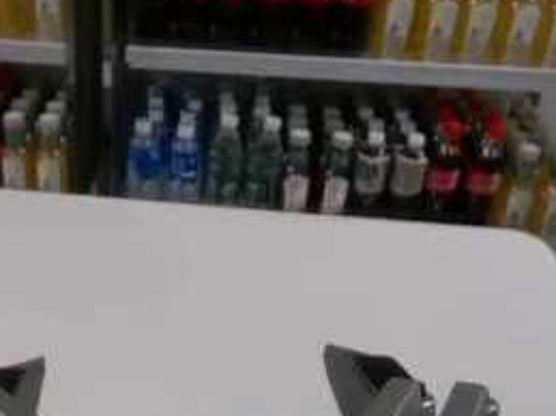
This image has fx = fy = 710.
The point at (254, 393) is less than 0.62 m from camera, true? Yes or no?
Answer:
Yes.
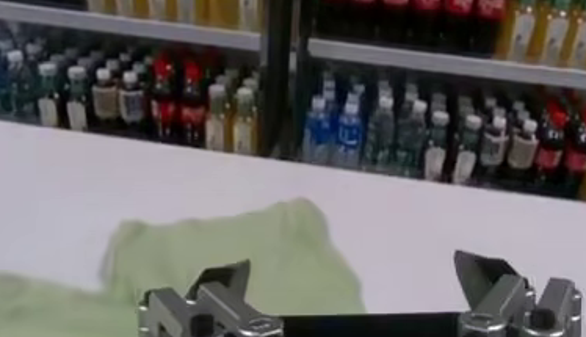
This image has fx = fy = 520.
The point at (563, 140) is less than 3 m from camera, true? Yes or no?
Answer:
Yes.
